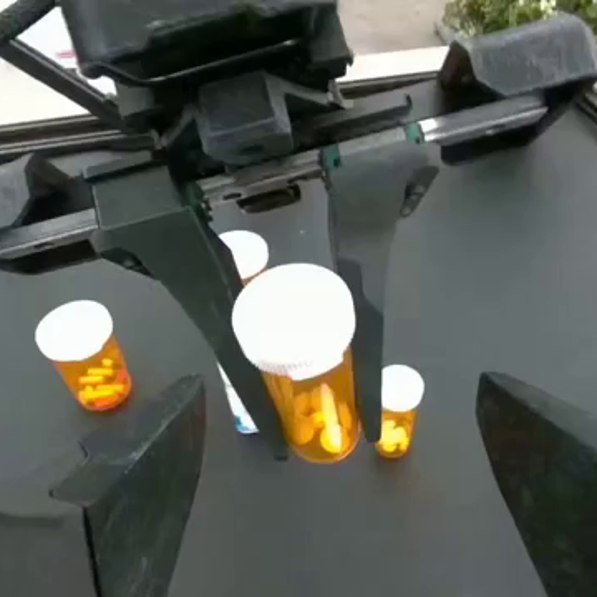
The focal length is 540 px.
Q: Should the photographer's focus distance for the cap located at (403,380) be set nearer or farther compared with that for the small amber bottle located at (292,314)?
A: farther
Q: In which direction, rightward or leftward from the camera, would a sideways sweep of the cap located at (403,380) bring it into contact with the small amber bottle located at (292,314)?
A: leftward
Q: Switching this landscape shot to portrait by rotating it 90 degrees to the left, is the cap located at (403,380) above or below the small amber bottle located at (292,314)?
A: above
Q: Would it be correct to say the cap located at (403,380) sits farther from the lens than the small amber bottle located at (292,314)?
A: yes
